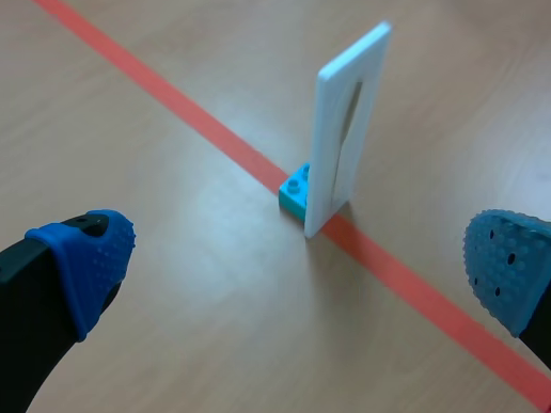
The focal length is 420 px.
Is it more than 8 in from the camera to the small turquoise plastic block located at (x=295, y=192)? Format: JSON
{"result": true}
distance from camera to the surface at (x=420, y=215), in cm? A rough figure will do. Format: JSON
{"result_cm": 30}
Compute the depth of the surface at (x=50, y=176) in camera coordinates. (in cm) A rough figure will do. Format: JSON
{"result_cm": 32}
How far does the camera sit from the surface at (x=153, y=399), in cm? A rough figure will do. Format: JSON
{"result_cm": 25}
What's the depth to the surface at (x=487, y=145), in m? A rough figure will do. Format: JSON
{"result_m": 0.33}
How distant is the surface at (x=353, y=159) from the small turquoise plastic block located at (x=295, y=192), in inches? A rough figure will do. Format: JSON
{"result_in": 2}
